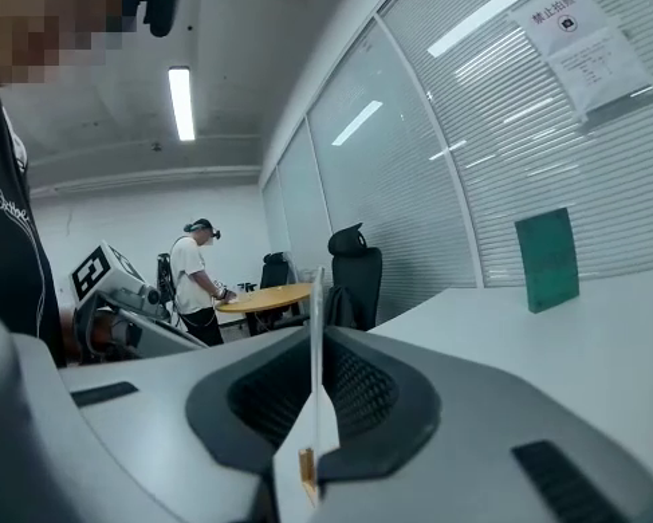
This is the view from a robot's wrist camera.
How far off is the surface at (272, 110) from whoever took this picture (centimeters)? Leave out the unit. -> 244.9
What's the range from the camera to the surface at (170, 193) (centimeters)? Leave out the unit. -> 303.2
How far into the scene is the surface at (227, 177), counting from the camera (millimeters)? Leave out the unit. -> 3502
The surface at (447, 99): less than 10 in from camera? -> no
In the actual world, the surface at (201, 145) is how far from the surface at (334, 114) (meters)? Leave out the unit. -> 3.074
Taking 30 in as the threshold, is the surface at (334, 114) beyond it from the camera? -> yes
